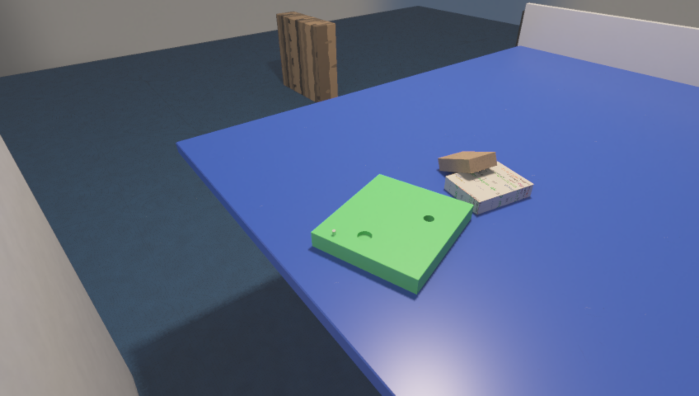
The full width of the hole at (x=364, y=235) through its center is 2.5 cm.
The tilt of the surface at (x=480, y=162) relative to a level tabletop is 65°.
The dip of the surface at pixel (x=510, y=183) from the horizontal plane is 0°.
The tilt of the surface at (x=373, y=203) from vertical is 90°.
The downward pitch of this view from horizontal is 35°.
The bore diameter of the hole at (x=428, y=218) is 1.9 cm.
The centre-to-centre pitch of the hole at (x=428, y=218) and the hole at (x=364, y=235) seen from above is 11.8 cm.
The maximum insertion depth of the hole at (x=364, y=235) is 0.7 cm.
